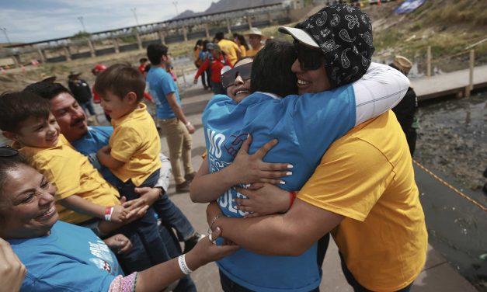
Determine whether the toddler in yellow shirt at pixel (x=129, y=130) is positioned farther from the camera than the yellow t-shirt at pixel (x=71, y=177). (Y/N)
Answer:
Y.
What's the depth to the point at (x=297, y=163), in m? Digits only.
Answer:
0.824
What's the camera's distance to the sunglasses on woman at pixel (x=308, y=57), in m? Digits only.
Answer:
0.839
